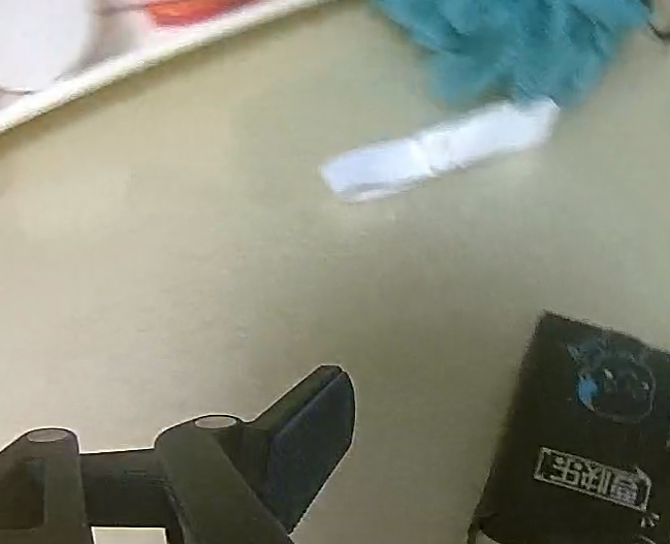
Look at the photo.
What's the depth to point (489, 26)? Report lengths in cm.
25.9 cm.
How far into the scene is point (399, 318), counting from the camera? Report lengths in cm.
23.7 cm.
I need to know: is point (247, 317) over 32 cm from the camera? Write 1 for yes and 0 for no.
0
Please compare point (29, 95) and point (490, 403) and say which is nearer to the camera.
Point (490, 403).
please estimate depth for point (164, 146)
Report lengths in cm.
27.8 cm.
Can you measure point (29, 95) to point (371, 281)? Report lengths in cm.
14.5 cm.
